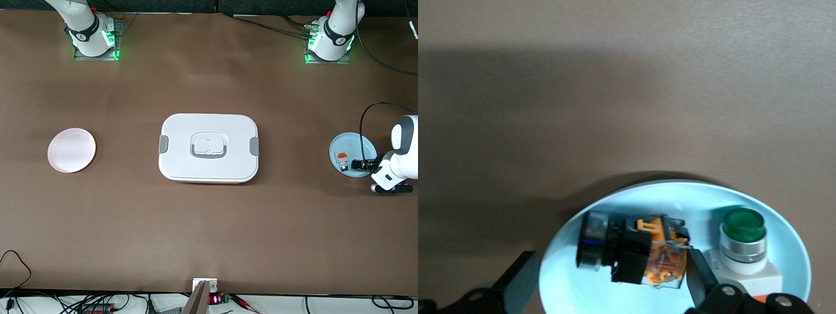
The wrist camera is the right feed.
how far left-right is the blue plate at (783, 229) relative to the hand Right 10.4 centimetres
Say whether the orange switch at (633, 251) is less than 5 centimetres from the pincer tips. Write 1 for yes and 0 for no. 1
